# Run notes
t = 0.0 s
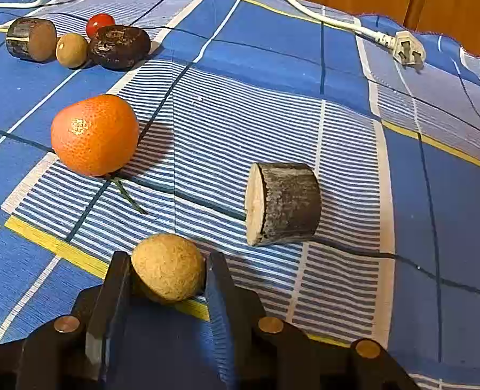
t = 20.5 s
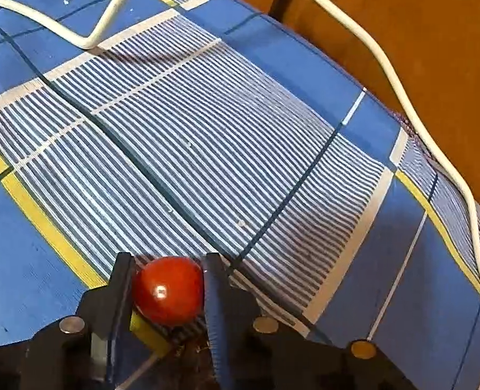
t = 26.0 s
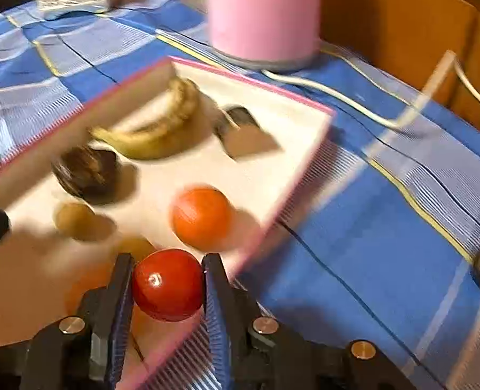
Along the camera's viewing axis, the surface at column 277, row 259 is 21 cm out.
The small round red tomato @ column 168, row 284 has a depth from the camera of 10 cm.
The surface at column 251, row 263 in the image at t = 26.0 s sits 21 cm from the camera.
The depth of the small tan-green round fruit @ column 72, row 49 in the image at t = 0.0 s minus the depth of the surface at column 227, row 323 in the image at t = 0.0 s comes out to 11 cm.
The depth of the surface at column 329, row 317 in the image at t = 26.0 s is 19 cm.
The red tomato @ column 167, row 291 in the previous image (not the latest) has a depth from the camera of 10 cm.
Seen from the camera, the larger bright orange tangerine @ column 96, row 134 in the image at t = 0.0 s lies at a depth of 12 cm.
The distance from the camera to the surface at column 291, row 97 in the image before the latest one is 19 cm.
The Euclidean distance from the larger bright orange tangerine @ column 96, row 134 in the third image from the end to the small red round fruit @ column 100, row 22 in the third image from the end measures 15 cm.
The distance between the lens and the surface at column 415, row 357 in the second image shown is 15 cm.
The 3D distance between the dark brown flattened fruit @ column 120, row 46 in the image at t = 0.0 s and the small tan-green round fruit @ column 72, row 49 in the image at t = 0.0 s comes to 4 cm.
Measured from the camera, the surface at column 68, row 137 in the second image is 13 cm away.
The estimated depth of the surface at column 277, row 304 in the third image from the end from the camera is 12 cm.
